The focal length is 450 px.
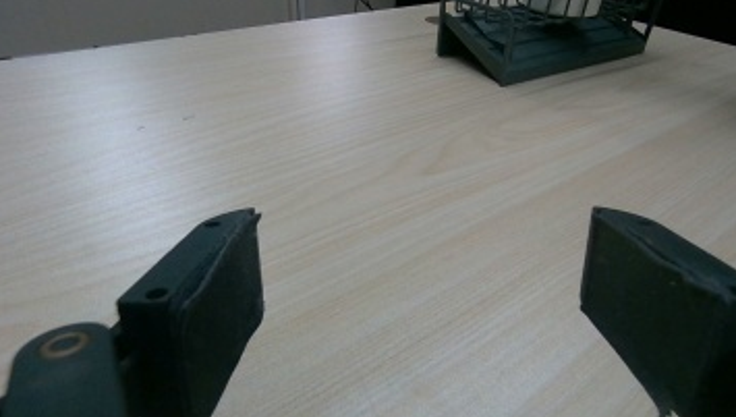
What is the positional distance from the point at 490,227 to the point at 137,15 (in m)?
1.662

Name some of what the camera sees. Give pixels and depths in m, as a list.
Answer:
- rack [540, 46]: 0.452 m

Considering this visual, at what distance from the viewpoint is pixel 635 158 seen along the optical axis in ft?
1.034

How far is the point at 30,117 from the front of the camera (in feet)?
1.087

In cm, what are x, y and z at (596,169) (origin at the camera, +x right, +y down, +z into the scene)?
(15.6, -2.7, 30.0)

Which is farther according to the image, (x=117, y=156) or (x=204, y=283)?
(x=117, y=156)

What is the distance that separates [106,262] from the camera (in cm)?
21.6

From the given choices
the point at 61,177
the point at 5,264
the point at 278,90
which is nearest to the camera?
the point at 5,264

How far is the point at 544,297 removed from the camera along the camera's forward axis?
0.672ft

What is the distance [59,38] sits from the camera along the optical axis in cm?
142.5

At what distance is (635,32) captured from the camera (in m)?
0.524

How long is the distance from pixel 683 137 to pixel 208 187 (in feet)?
1.171

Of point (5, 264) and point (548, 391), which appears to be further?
point (5, 264)

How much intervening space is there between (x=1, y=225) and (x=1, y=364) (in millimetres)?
94

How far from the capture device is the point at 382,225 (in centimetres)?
24.5

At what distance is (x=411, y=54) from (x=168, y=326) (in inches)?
18.37

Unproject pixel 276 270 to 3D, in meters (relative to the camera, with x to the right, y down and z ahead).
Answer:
(-0.043, 0.029, 0.215)

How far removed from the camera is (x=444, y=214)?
0.253 metres
